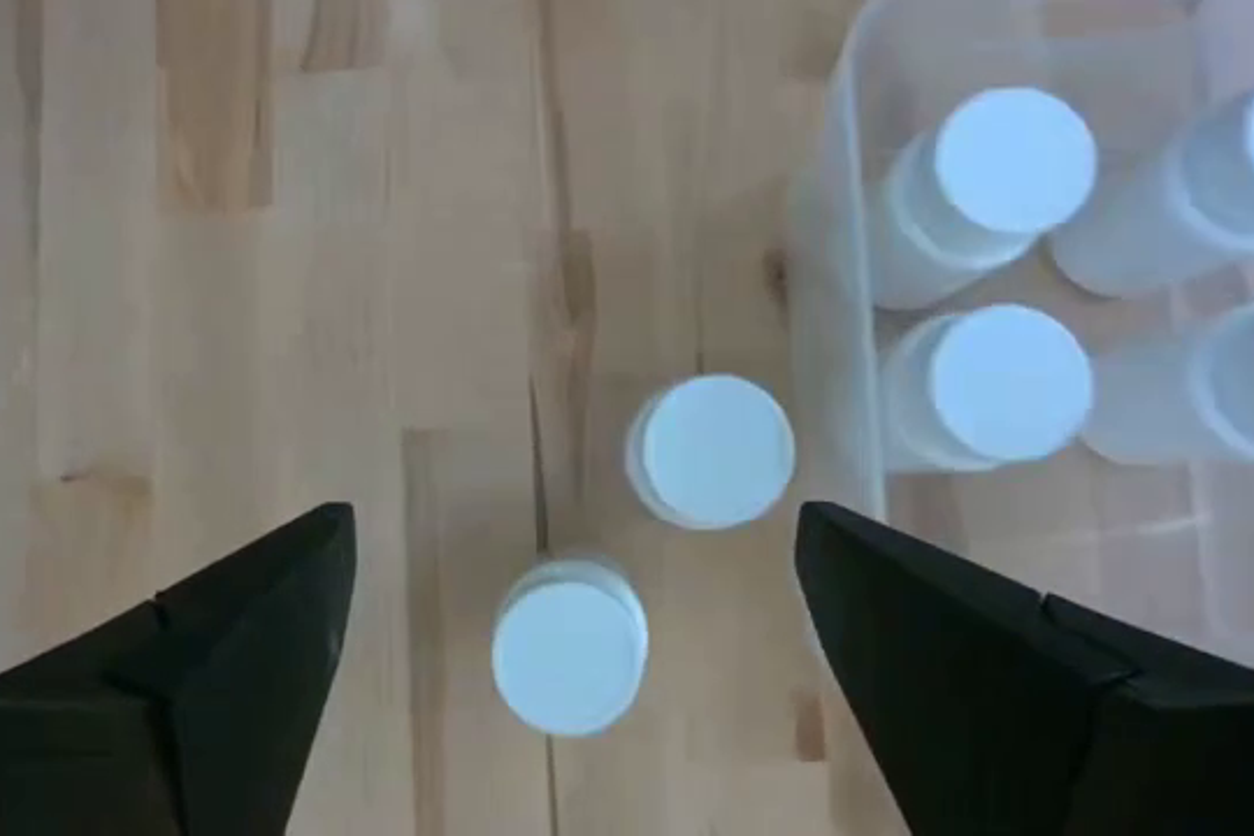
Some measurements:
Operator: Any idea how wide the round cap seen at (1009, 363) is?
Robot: The round cap seen at (1009, 363): about 3.6 centimeters.
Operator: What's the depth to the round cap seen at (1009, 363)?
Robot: 17.0 centimeters.
